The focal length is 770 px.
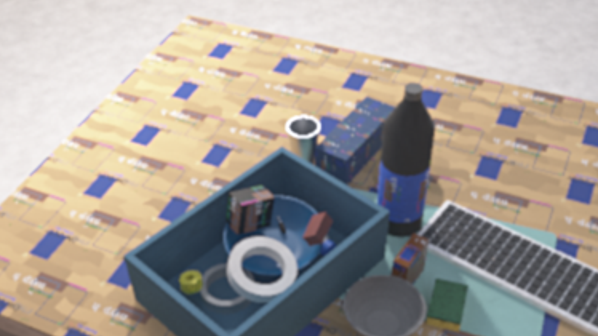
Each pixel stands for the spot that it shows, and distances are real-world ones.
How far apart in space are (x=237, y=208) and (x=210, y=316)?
7.55 inches

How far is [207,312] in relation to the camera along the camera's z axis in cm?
131.7

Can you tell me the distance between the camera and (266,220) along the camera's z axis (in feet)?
4.48

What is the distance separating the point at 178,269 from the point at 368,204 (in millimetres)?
363

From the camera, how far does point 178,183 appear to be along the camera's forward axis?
1572 millimetres

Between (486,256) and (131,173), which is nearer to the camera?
(486,256)

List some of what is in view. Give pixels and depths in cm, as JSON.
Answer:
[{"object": "box", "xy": [250, 210], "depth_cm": 132.9}, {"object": "keyboard", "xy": [550, 280], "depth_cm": 134.5}]

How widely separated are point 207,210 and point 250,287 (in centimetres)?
19.6

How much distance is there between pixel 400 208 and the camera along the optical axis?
139.9cm

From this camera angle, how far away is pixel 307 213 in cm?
139.3

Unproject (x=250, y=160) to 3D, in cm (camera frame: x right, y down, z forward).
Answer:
(-10.4, -1.4, 162.1)

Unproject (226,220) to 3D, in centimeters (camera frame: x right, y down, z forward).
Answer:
(-13.1, 9.4, 136.8)

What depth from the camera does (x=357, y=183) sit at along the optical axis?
1.56 m

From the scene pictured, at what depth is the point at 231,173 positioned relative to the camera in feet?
5.22

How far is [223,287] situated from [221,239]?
4.38 inches

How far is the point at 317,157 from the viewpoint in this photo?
1548mm
